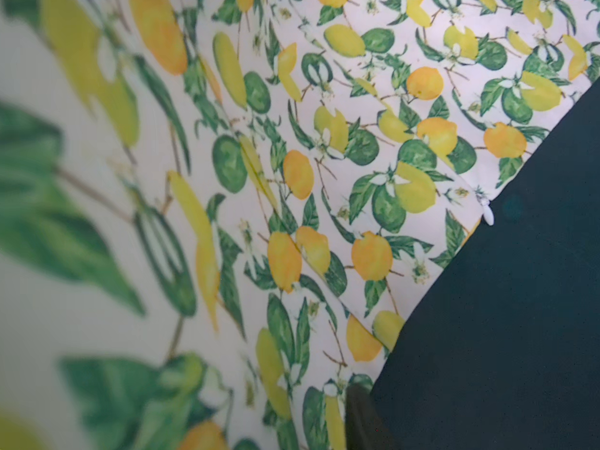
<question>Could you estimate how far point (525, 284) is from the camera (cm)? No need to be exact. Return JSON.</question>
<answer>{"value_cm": 18}</answer>
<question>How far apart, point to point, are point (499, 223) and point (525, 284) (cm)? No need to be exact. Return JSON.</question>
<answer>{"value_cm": 3}</answer>
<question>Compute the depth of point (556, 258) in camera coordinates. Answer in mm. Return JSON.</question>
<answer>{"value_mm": 182}</answer>
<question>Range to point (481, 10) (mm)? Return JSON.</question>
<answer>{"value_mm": 211}</answer>
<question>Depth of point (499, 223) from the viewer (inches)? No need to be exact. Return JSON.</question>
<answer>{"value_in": 7}</answer>
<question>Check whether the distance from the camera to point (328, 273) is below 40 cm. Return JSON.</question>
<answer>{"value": true}</answer>
